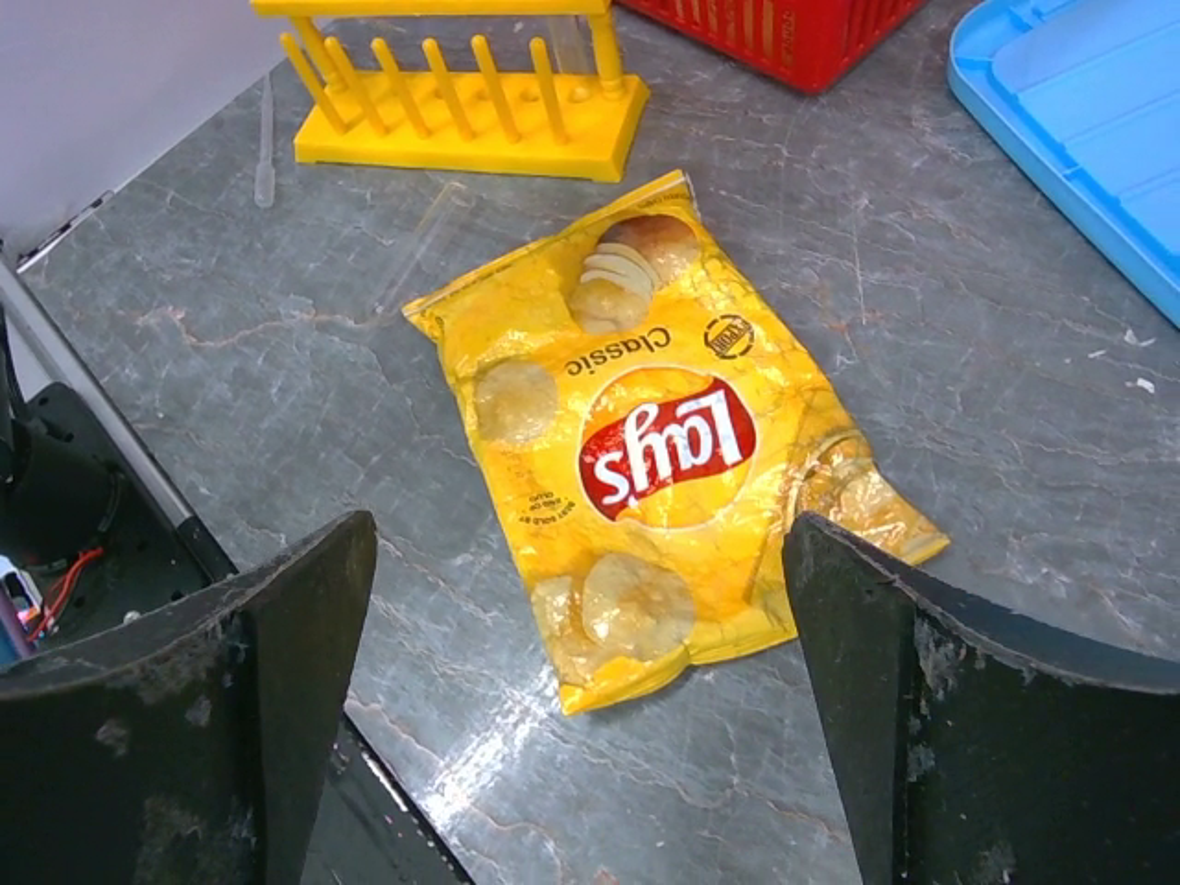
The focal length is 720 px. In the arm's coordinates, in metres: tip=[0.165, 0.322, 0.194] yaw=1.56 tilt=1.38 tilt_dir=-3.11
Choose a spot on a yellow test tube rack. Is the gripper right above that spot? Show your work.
Yellow test tube rack: pixel (539, 120)
Spot straight below the gripper: (667, 675)
Error right in the picture ≈ -0.059 m
Error up in the picture ≈ 0.336 m
Picture right, in the arm's axes = (cos(yaw), sin(yaw)) = (cos(1.56), sin(1.56)) = (0.011, 1.000)
Picture up, in the arm's axes = (-sin(yaw), cos(yaw)) = (-1.000, 0.011)
Move = error right × picture right + error up × picture up = -0.059 × (0.011, 1.000) + 0.336 × (-1.000, 0.011) = (-0.337, -0.055) m
New position = tip + move = (0.165, 0.322) + (-0.337, -0.055) = (-0.172, 0.267) m
Distance to move = √((-0.337)² + (-0.055)²) = 0.341 m
Lined up (within 0.02 m)? 0.341 ≥ 0.02, so no
